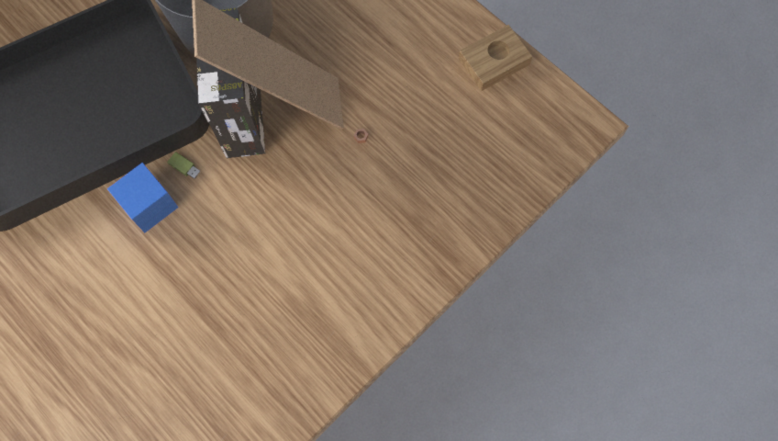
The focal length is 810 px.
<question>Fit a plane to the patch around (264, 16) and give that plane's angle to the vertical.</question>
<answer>5 deg</answer>
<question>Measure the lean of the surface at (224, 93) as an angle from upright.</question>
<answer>90 deg</answer>
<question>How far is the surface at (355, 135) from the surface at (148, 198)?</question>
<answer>10 inches</answer>
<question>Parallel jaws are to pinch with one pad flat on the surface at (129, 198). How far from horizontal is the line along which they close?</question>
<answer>90 deg</answer>
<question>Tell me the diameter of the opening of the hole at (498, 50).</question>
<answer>1 inch</answer>
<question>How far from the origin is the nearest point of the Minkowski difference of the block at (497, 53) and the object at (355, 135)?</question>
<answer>6 inches</answer>
